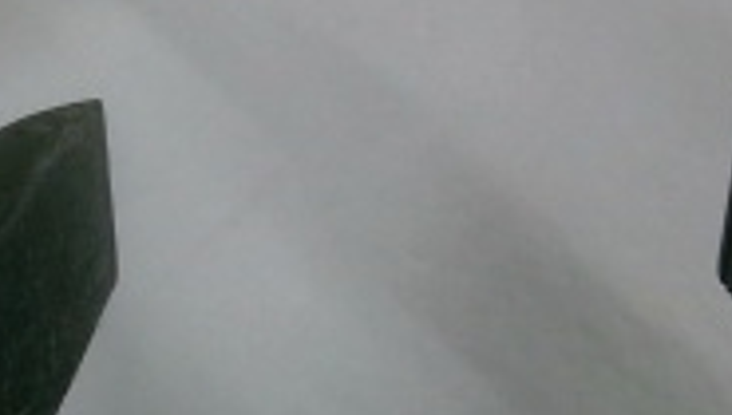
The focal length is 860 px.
Report the depth value at the spot at pixel (603, 128). (in millimeters) Format: JSON
=> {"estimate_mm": 160}
Report the depth value at the spot at pixel (215, 96). (in millimeters) Format: JSON
=> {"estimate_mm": 168}
Report the depth value at the spot at pixel (377, 357). (in millimeters) Format: JSON
=> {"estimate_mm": 151}
Report the depth value at the spot at pixel (460, 357). (in millimeters) Format: JSON
=> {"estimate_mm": 150}
Report the depth value at the spot at pixel (524, 128). (in millimeters) Format: JSON
=> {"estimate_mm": 161}
Report the depth value at the spot at pixel (21, 77). (in millimeters) Format: JSON
=> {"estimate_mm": 173}
For this image, determine the depth of the spot at pixel (243, 341). (in millimeters) Format: JSON
=> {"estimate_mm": 154}
Find the real distance, not the image one, between the spot at pixel (524, 128) and the spot at pixel (243, 341). (in millimeters) Format: JSON
=> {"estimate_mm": 64}
